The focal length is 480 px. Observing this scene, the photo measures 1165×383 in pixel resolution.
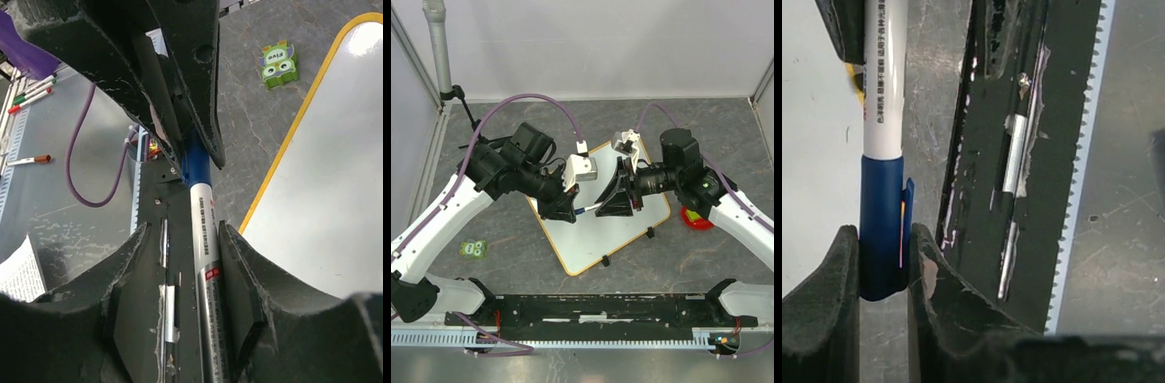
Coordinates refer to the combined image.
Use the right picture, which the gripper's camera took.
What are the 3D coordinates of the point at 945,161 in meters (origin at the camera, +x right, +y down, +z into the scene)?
(-0.026, -0.026, 0.414)

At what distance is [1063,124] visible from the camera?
1.481 ft

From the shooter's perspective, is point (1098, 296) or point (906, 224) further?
point (1098, 296)

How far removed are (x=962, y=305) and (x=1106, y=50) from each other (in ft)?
1.38

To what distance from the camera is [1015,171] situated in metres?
0.44

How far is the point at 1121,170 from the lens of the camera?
48.2 centimetres

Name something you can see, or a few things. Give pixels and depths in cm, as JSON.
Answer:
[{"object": "white-barrelled marker", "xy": [882, 75], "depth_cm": 10.8}]

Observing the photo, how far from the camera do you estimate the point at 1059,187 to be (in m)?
0.46

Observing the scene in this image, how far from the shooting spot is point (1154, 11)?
476 mm

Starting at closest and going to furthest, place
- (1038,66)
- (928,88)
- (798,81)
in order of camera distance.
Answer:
(798,81), (928,88), (1038,66)

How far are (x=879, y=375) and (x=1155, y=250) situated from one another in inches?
11.60

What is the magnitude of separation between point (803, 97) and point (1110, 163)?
11.73 inches

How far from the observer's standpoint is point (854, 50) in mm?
105

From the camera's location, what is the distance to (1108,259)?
48.8 centimetres

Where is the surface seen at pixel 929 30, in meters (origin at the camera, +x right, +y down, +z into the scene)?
(-0.037, -0.135, 0.395)

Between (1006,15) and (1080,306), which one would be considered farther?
(1080,306)

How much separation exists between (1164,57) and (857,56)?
44.1cm

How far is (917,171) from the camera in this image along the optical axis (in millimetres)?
405
